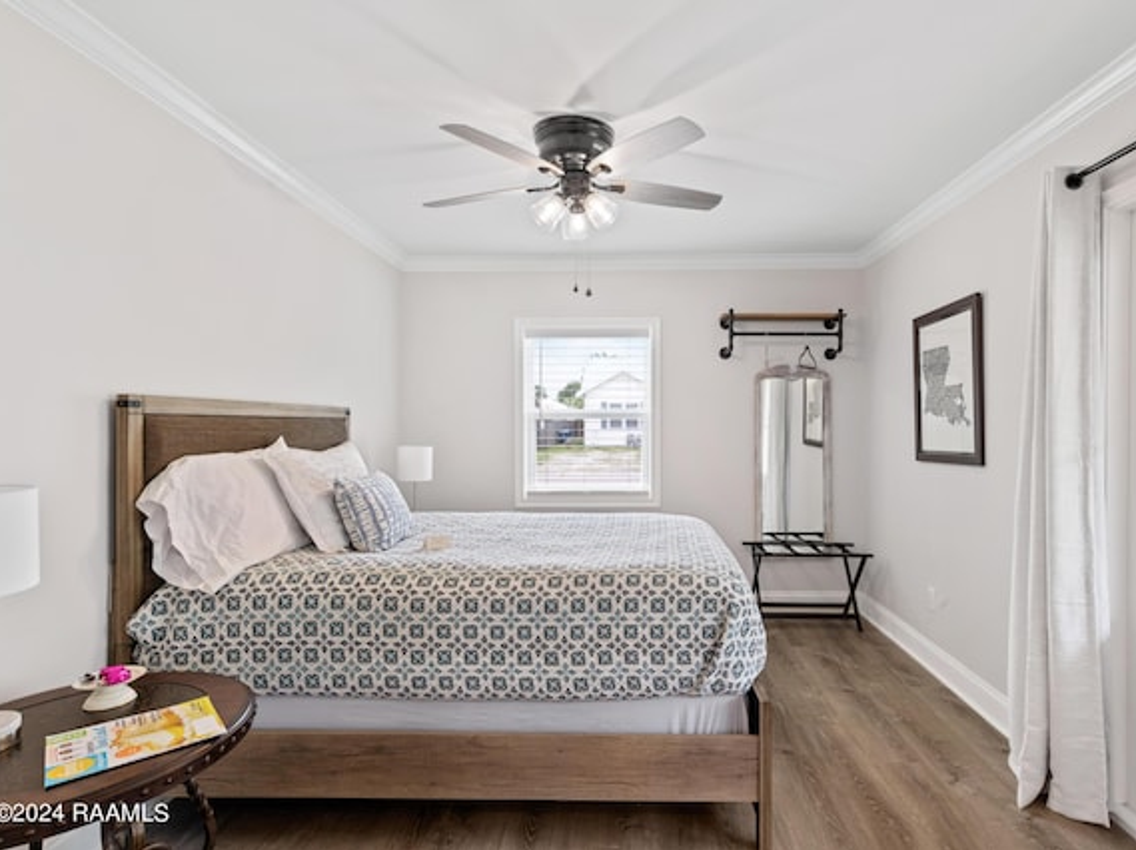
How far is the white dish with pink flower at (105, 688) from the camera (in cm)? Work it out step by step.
Opposite edges: (77, 690), (143, 667)
Real size ≈ 17.7 cm
Size in pixels = √((143 - 77)² + (690 - 667)²) = 70 px
Focal length ≈ 630 px
Depth = focal length · real size / size in pixels = 630 · 17.7 / 70 = 159.3 cm
